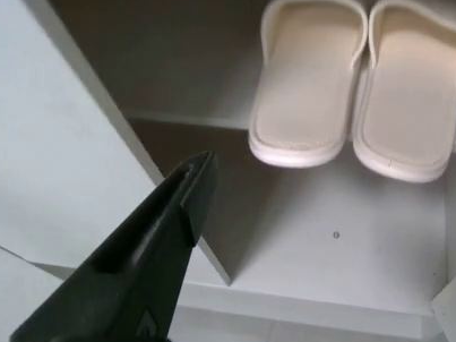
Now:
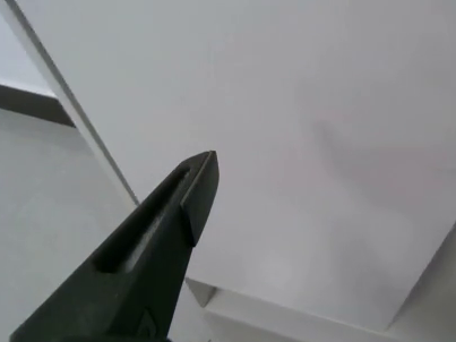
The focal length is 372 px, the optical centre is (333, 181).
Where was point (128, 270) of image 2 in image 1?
on the gripper
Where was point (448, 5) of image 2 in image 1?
out of view
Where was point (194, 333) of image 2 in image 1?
hidden
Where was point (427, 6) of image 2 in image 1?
out of view
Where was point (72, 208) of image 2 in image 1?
out of view
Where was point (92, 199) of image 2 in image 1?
out of view
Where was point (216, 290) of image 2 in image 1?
hidden
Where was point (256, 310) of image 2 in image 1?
hidden
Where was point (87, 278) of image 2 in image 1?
on the gripper
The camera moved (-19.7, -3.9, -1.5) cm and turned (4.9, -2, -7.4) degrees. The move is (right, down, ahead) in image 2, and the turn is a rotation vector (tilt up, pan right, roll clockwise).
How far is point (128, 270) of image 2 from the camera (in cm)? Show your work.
In image 1: it moves with the camera, so can't triangulate
Estimated depth ≈ 8.5 cm
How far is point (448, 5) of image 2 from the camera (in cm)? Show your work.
In image 1: out of view, so can't triangulate
Estimated depth ≈ 15.8 cm
